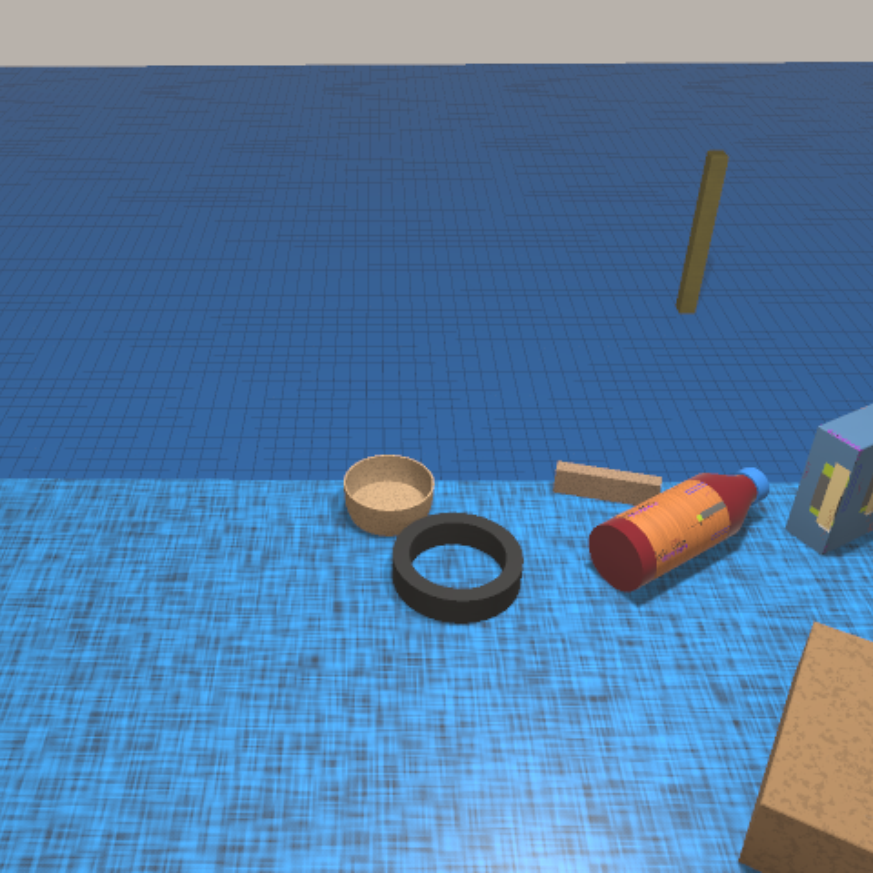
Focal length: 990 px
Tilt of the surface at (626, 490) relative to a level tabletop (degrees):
88°
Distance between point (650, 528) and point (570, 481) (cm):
12.0 cm
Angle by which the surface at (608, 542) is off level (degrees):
90°
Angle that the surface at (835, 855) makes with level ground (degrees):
90°
